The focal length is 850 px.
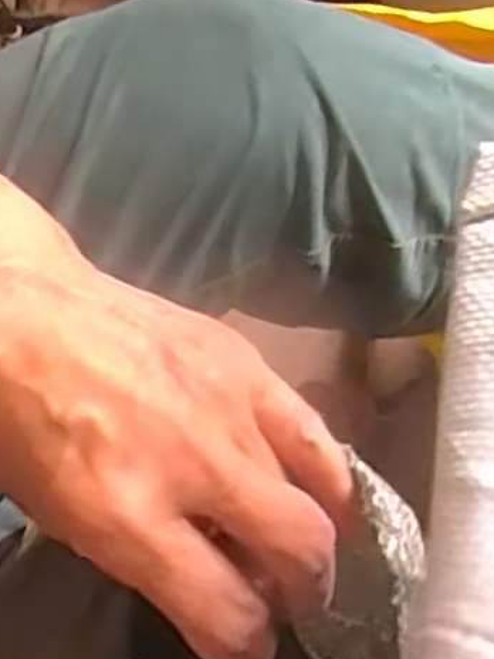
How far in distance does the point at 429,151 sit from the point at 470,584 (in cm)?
21.8

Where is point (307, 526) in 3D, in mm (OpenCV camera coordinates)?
(16, 50, 233)

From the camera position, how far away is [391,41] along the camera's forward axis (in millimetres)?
340

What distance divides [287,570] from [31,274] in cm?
10.9

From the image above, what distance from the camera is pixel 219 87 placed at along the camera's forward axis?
0.28 m

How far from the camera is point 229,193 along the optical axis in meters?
0.30

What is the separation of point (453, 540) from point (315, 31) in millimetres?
214

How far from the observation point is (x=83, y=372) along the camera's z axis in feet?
0.77

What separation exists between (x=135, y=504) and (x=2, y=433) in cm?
4.6

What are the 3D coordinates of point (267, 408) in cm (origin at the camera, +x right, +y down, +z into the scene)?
(0.6, 2.2, 25.6)

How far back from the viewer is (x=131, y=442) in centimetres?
22.2

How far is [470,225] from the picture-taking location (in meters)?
0.18

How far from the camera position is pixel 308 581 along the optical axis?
237mm

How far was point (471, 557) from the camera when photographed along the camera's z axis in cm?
15.2

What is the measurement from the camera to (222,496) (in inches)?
8.95

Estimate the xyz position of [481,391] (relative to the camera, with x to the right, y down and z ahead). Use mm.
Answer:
(45, 11, 162)

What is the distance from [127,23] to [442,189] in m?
0.14
